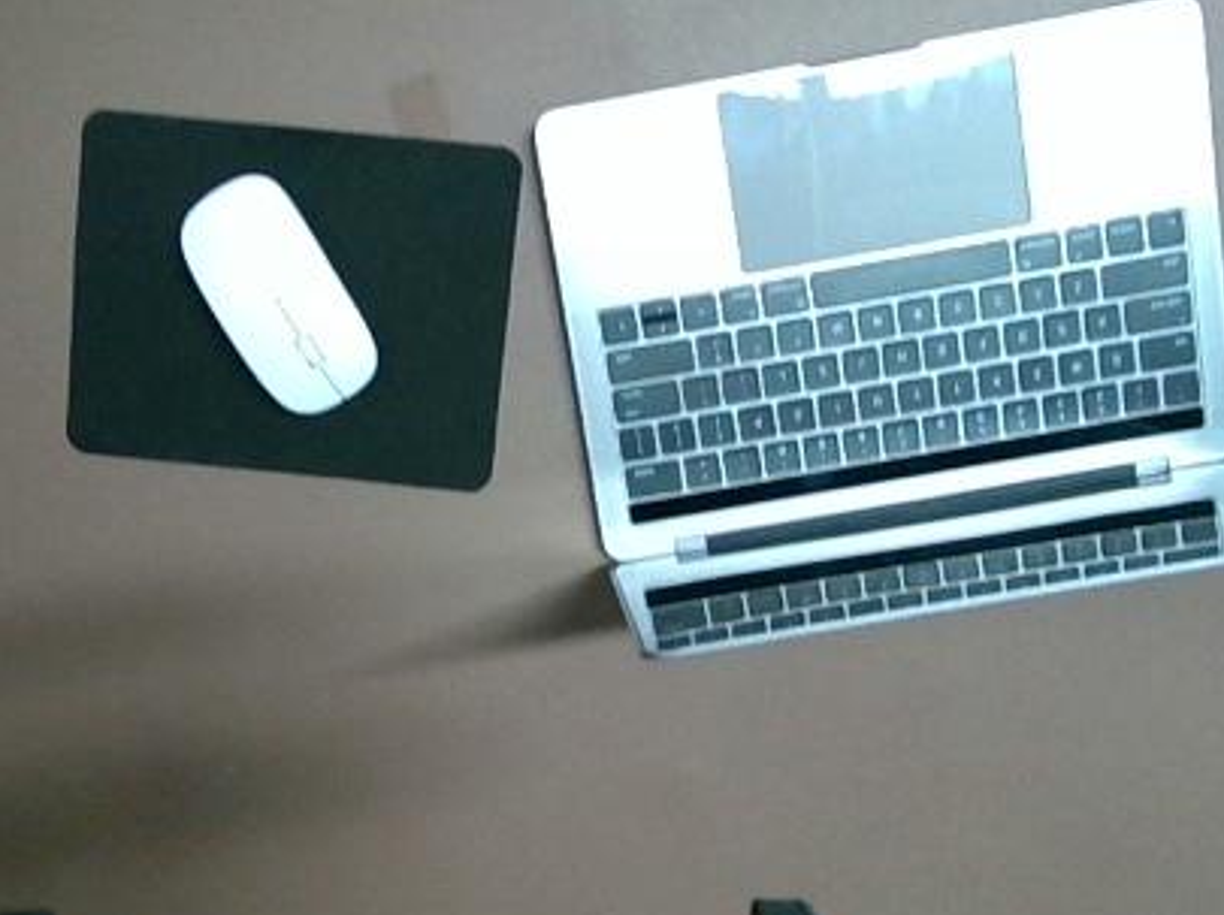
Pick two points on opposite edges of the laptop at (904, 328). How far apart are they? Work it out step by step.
True size ≈ 30.4 cm
Edges: (574, 386), (1223, 274)
Size in the image = sqrt((1223 - 574)^2 + (386 - 274)^2) = 659 px
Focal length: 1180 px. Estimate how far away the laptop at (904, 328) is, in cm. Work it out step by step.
Depth = focal length * true size / size in the image = 1180 * 30.4 / 659 = 54.4 cm
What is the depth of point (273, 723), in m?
0.585
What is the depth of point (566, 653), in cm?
57.6
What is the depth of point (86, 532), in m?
0.575
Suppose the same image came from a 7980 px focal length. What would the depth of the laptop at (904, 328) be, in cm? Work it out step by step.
Depth = focal length * true size / size in the image = 7980 * 30.4 / 659 = 368.1 cm
